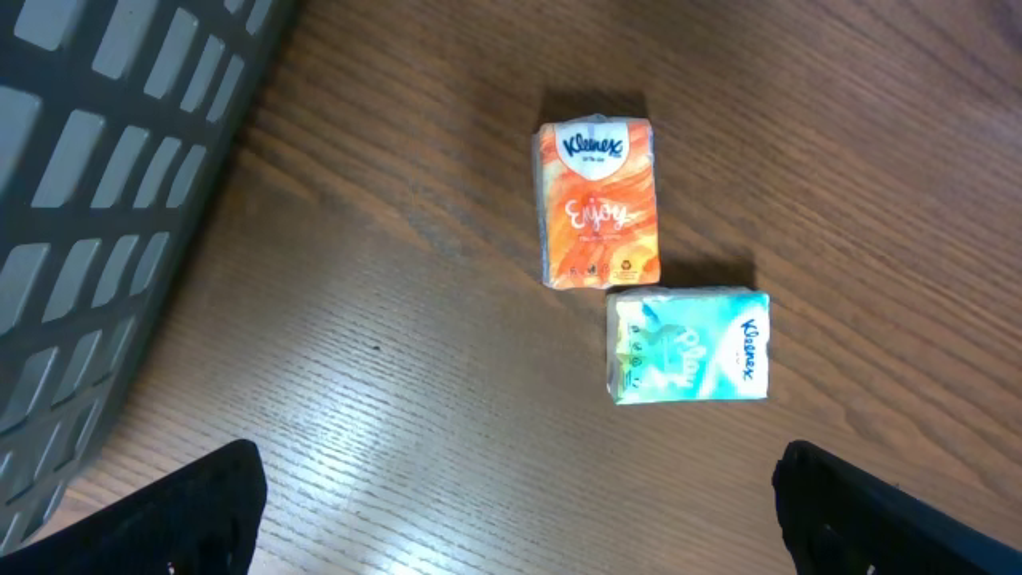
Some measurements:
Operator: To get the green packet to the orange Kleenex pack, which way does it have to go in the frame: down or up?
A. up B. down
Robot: A. up
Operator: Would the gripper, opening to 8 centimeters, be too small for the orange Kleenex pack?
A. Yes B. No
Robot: B. No
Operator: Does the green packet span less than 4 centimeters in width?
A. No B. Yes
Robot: A. No
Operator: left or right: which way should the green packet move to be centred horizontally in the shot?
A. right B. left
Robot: B. left
